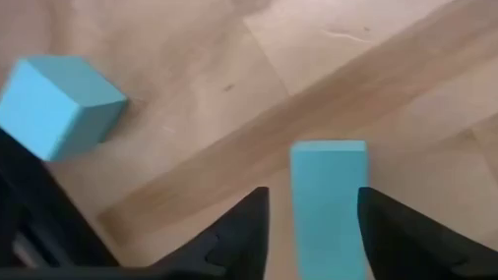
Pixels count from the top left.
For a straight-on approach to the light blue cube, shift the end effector 9.3cm left and 3.0cm up.
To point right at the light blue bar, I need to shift 0.9cm right and 1.1cm down.
